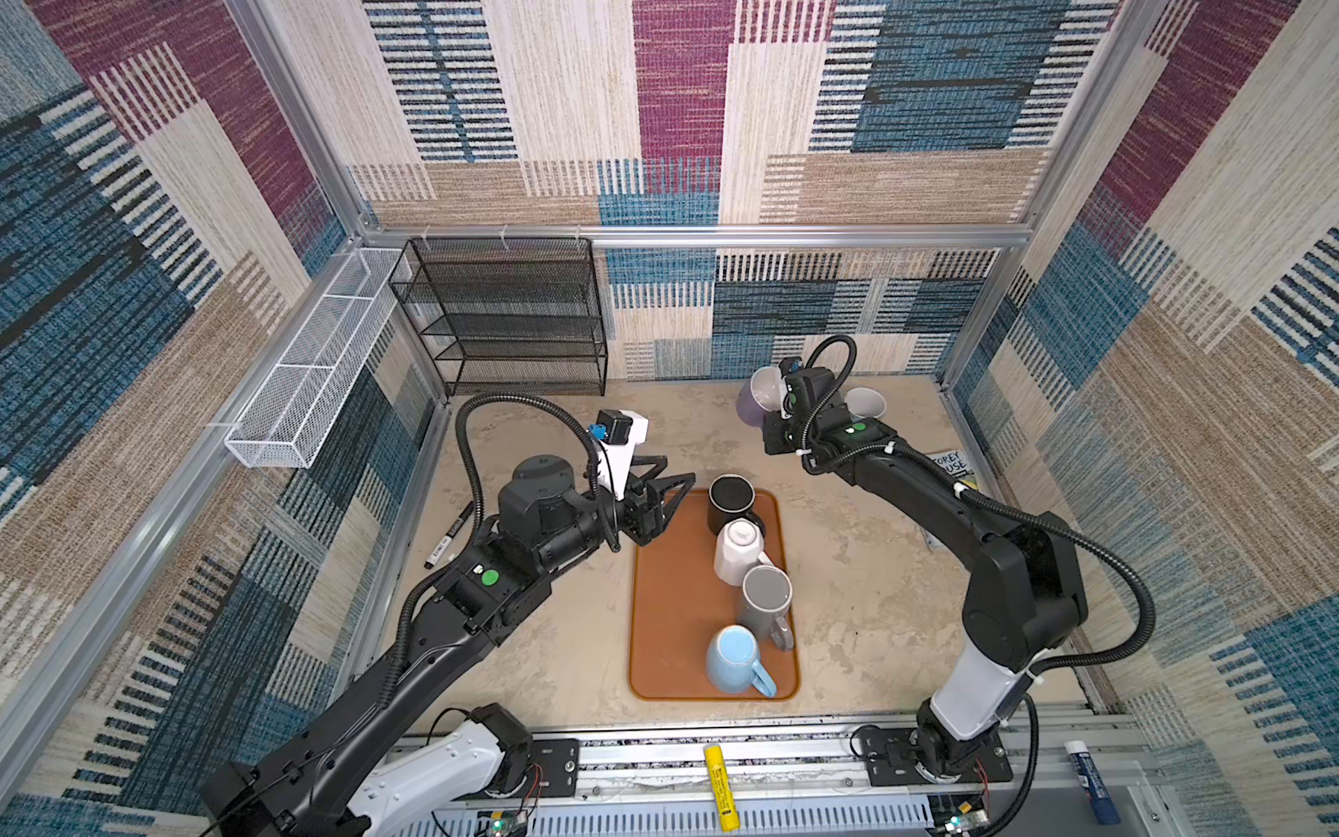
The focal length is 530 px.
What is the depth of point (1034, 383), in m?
0.984
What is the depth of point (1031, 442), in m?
0.995
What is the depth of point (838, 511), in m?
1.014
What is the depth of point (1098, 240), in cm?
82.0
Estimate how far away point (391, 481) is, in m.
1.065
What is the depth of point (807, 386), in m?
0.697
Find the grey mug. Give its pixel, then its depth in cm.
(767, 591), 79.3 cm
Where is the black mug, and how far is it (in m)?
(731, 495), 0.922 m
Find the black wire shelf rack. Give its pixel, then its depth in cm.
(476, 304), 110.6 cm
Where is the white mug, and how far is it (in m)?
(740, 542), 0.848 m
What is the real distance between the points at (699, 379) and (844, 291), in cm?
37.6
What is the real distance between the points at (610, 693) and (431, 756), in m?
0.298
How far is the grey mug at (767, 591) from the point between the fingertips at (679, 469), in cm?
27.1
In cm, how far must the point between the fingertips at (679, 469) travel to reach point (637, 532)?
10.9
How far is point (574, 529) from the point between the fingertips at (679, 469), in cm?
16.2
